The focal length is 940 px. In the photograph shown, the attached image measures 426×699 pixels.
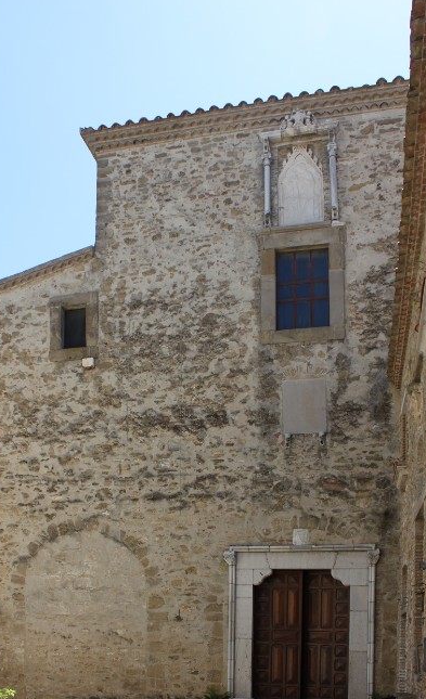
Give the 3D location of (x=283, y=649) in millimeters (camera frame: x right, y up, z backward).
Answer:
(928, -3957, -12434)

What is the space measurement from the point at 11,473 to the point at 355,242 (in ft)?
20.0

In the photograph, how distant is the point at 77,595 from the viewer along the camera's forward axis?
1344 centimetres

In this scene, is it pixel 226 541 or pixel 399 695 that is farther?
pixel 226 541

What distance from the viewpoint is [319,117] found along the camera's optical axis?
13.3 meters

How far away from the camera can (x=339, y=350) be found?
1281 centimetres

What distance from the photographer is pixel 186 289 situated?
44.7 feet

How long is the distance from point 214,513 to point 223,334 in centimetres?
249

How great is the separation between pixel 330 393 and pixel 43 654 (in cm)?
554

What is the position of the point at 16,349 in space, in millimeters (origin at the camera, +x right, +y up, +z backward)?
(-3028, 0, -14495)

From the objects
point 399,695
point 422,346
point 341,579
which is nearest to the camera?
point 422,346

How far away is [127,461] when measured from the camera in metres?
13.5

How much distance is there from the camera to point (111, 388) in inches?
542

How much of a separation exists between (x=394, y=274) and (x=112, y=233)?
430 centimetres

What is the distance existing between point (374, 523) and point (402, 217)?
5.95 m

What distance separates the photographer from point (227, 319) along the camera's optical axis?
13342 millimetres

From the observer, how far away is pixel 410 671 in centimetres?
934

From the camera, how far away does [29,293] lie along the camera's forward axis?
47.8ft

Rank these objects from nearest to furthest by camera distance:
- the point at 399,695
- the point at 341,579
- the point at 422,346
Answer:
the point at 422,346 → the point at 399,695 → the point at 341,579

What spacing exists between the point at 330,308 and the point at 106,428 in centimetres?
366

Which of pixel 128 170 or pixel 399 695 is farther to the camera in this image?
pixel 128 170

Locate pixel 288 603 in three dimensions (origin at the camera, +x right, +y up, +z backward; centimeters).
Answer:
(101, -339, -1262)

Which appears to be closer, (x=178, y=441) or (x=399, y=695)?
(x=399, y=695)
